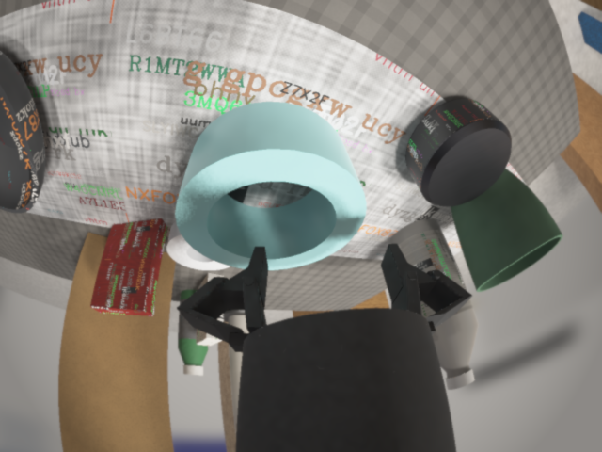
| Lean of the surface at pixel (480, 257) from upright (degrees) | 2 |
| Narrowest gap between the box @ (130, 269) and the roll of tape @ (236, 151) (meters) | 0.05 |
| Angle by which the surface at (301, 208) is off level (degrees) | 90 |
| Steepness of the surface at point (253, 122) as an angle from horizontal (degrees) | 90 |
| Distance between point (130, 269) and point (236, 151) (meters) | 0.14 |
